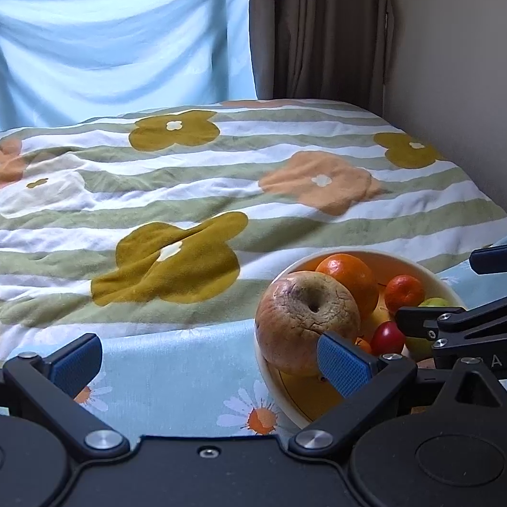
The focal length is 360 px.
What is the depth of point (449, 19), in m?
0.770
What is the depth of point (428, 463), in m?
0.048
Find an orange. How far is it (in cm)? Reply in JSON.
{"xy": [340, 266], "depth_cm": 27.6}
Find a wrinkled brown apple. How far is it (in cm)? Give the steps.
Position in the image: (303, 305)
Edge pixels: (263, 357), (342, 285)
Span in pixels = sqrt((342 - 263)^2 + (357 - 285)^2) = 107 px
Actual span: about 7.0 cm
Depth = focal length * actual span / span in pixels = 360 * 7.0 / 107 = 23.6 cm
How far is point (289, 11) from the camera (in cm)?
109.5
